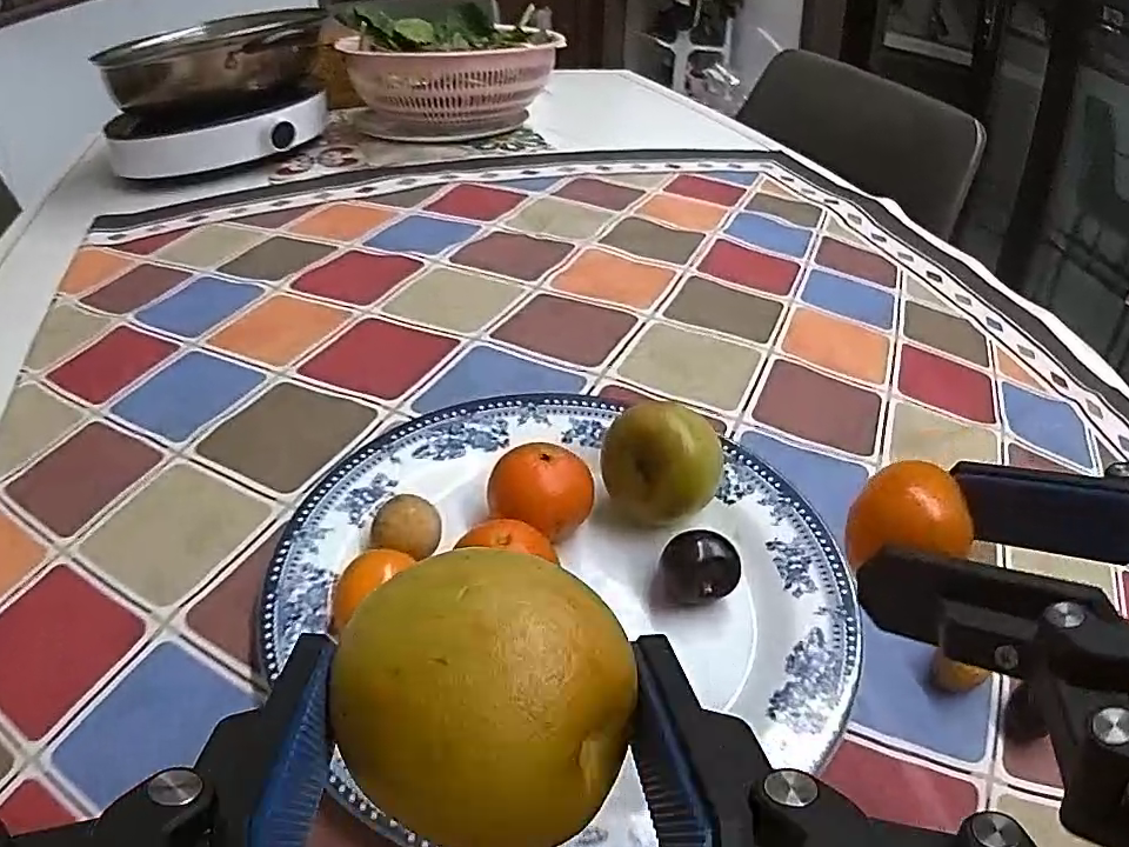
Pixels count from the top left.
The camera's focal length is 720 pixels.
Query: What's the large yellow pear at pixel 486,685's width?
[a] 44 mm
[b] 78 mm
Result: a
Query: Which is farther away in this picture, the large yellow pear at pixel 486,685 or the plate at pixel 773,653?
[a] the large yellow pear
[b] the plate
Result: b
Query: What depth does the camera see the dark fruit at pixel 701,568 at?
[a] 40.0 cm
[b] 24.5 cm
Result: b
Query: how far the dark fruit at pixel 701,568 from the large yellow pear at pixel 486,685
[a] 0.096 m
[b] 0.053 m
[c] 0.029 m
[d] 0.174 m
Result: d
